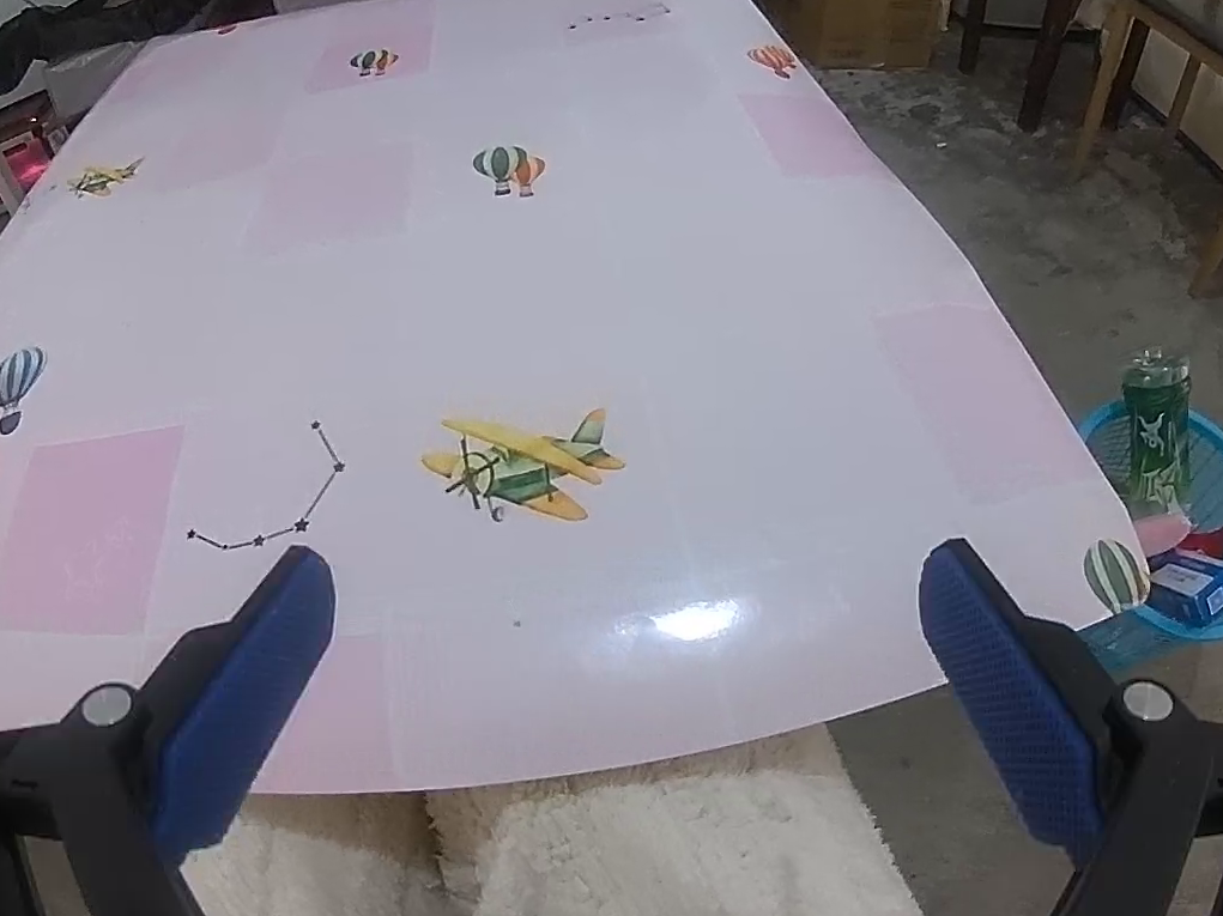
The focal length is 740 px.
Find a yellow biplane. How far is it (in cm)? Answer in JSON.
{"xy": [522, 469], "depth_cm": 25.6}
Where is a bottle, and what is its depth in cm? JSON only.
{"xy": [1154, 434], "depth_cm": 53.4}
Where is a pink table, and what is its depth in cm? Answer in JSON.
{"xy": [504, 308], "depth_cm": 31.3}
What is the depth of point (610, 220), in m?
0.353
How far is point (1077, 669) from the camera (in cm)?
7.0
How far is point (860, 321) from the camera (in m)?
0.301
